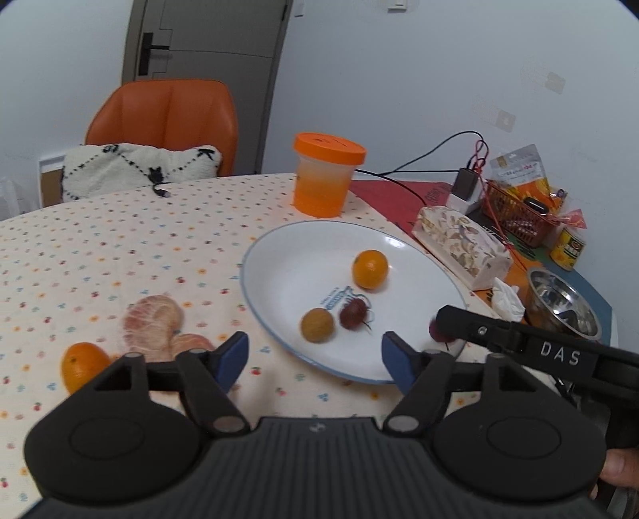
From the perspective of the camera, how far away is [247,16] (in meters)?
1.176

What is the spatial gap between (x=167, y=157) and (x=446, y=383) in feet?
2.735

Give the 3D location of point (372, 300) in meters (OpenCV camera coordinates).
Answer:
(0.055, 0.034, 0.292)

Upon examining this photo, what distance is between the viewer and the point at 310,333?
22.5 centimetres

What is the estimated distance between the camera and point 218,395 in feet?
0.232

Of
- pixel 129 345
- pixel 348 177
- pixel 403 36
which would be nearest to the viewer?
pixel 129 345

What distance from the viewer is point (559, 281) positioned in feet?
1.152

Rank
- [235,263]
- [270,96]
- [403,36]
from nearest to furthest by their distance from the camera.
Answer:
[235,263] < [403,36] < [270,96]

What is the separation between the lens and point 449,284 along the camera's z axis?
0.936 ft

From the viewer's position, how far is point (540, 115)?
54.9 centimetres

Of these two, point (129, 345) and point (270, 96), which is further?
point (270, 96)

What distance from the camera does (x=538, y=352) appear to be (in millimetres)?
106

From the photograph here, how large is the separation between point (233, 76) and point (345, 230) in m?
1.555

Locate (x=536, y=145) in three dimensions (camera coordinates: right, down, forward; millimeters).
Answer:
(595, -327, 593)

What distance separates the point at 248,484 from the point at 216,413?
0.025 meters

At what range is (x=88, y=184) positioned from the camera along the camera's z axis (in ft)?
1.913

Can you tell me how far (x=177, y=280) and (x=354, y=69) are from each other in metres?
1.188

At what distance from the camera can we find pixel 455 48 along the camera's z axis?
683 mm

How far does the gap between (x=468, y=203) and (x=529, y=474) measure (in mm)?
668

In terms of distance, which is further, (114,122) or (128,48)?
(128,48)

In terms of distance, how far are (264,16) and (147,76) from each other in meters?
0.738

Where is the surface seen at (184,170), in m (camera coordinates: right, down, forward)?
(-0.346, -0.252, 0.697)
